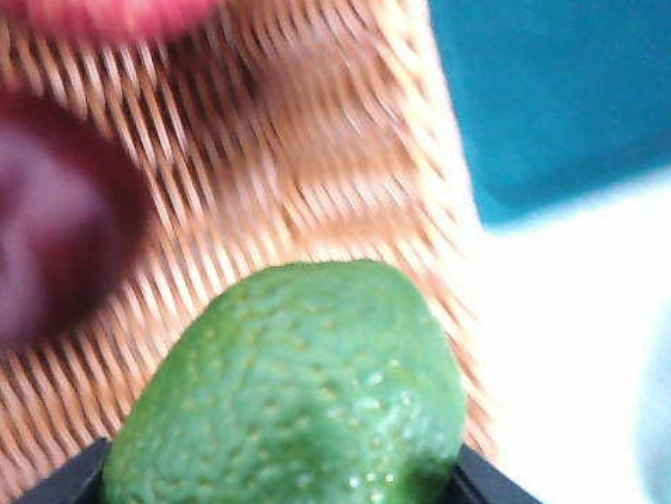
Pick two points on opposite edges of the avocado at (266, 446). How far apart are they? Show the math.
Physical size ≈ 5.5 cm
Edges: (111, 446), (462, 446)
Size in the image = 462 - 111 = 351 px
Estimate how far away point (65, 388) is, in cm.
21.0
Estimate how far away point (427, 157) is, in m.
0.160
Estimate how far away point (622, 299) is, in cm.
26.1
